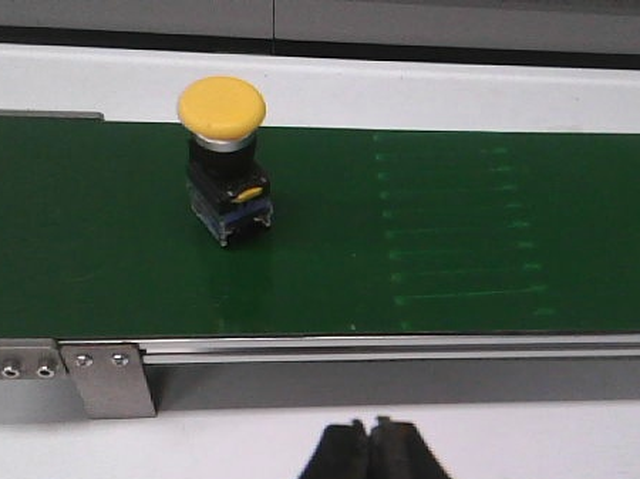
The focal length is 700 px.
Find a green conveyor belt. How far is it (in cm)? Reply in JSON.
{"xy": [61, 233], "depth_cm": 34.6}
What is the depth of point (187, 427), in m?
0.368
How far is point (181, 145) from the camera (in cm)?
39.1
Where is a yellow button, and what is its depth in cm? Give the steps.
Location: (219, 107)
Opposite edges: (178, 108), (265, 108)
Apparent span = 265 - 178 = 87 px
True span: about 3.7 cm
Depth = focal length * true span / apparent span = 700 * 3.7 / 87 = 29.8 cm
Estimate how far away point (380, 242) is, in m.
0.364
